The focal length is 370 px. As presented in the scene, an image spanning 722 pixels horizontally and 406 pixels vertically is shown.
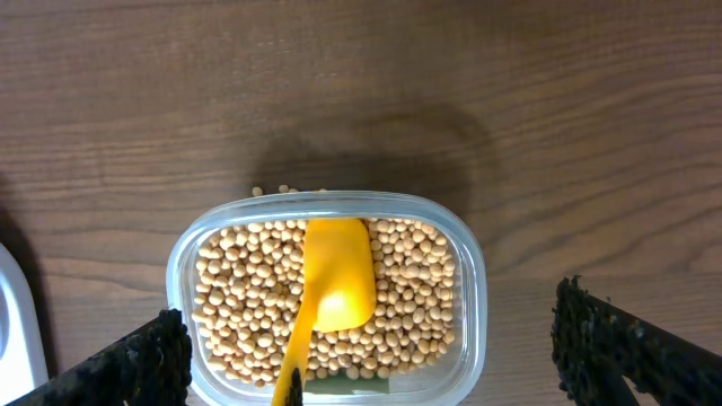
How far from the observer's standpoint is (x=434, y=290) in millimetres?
204

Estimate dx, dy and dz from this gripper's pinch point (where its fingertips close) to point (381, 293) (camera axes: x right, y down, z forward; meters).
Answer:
(0.014, 0.017, 0.109)

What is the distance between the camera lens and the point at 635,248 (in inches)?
9.31

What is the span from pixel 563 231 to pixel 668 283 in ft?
0.257

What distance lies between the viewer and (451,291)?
0.200 meters

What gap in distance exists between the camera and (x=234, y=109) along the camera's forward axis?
240 mm

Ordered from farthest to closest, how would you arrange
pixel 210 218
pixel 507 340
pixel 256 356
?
1. pixel 507 340
2. pixel 256 356
3. pixel 210 218

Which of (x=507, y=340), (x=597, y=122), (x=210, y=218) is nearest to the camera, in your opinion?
(x=210, y=218)

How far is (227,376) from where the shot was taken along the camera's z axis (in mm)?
200

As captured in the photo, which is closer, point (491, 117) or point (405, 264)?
point (405, 264)

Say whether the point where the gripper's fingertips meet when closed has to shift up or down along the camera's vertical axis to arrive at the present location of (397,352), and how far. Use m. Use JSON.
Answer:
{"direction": "down", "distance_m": 0.049}

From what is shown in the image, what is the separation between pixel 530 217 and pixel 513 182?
2.6cm

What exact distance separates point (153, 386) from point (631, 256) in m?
0.274

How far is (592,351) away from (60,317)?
347mm

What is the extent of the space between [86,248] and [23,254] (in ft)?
0.167

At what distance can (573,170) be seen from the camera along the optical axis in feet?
0.756

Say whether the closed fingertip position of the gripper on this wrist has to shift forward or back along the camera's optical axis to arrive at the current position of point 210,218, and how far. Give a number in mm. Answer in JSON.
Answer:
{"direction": "forward", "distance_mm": 84}

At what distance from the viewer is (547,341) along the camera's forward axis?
0.252 meters

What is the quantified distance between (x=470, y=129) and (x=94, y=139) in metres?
0.254

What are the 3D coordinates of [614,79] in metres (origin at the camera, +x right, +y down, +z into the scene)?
(0.155, -0.074, 0.219)

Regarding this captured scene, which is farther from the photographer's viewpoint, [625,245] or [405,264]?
[625,245]

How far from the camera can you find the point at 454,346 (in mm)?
198

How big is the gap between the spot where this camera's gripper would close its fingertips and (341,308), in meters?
0.091

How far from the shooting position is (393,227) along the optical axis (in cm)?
20.2

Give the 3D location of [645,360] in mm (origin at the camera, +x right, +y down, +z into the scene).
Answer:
(53, 29, 67)

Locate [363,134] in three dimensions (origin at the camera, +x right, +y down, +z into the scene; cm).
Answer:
(0.4, -4.3, 23.6)

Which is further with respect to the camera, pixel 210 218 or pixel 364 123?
pixel 364 123
